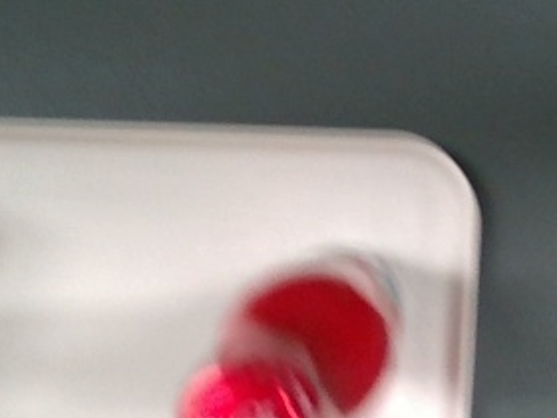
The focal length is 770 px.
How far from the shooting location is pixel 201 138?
33.9 cm

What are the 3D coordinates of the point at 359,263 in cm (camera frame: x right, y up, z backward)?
(3.5, -2.4, -32.8)

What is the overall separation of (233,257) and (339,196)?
53mm

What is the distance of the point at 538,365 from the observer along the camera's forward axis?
0.32 meters

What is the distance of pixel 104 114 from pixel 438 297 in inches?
6.44

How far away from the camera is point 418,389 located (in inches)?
12.75

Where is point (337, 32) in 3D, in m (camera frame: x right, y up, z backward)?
(0.026, 0.074, -0.330)

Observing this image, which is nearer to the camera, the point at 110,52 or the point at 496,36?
the point at 496,36

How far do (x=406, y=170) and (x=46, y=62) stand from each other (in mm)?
161

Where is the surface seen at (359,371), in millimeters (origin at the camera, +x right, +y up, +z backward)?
(24, -49, -226)

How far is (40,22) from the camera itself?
1.143 ft

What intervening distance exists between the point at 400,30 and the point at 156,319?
0.16m

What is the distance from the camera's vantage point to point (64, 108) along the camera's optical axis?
0.35m

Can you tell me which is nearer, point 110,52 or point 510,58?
point 510,58

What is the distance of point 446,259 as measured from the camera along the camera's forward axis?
32.2 cm

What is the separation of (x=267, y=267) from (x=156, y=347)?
61 mm

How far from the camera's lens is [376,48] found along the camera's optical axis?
32.8 centimetres

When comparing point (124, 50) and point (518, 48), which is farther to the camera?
point (124, 50)

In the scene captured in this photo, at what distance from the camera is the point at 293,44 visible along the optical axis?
333 millimetres

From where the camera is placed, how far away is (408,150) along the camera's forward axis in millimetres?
325

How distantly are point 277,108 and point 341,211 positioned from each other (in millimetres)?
52
